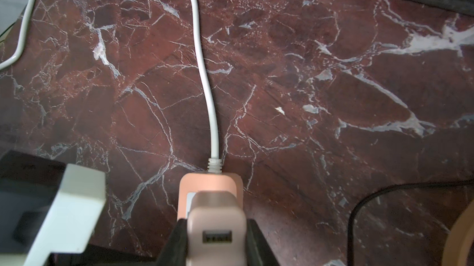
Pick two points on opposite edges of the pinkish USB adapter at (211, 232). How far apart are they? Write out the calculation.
Real span: about 2.5 cm
Endpoints: (187, 233), (246, 232)
Apparent span = sqrt((246 - 187)^2 + (233 - 232)^2) = 59 px
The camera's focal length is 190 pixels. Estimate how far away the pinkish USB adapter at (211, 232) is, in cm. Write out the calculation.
Depth = focal length * real span / apparent span = 190 * 2.5 / 59 = 8.1 cm
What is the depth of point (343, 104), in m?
0.166
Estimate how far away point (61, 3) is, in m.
0.314
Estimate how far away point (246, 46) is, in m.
0.203
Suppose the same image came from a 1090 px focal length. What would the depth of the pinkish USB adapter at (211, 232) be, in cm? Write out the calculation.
Depth = focal length * real span / apparent span = 1090 * 2.5 / 59 = 46.2 cm
